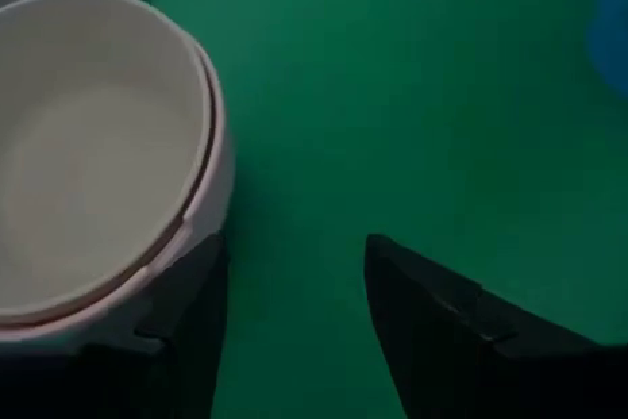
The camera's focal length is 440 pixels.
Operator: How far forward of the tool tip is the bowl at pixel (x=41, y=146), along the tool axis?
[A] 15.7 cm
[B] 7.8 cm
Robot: A
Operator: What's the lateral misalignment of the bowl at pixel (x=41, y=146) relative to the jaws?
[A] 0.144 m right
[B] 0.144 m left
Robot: B
